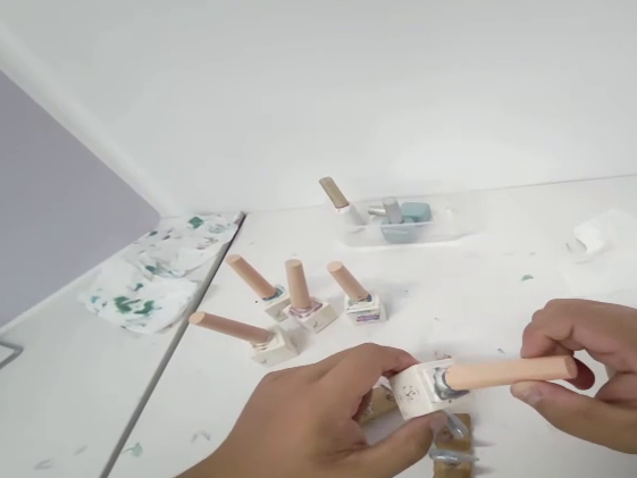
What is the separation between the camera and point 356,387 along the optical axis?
154 mm

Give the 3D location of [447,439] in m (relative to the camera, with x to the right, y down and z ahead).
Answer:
(0.077, 0.170, 0.198)

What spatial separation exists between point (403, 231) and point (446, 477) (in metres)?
0.29

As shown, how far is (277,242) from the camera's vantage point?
46.6 cm

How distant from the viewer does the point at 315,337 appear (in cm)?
31.8

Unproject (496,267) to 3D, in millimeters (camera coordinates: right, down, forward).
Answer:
(173, 34, 326)

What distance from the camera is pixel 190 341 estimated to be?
0.36 m

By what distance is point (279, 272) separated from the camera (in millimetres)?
424

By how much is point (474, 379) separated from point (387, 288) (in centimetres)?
20.7

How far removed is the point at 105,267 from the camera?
450 mm

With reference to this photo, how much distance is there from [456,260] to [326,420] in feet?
0.85

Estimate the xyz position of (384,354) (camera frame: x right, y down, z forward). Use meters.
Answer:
(0.030, 0.075, 0.168)

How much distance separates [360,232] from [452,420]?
0.985ft

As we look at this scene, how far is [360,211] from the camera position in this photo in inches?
18.27

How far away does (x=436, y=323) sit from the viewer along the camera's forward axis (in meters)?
0.29

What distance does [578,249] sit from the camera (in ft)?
1.03
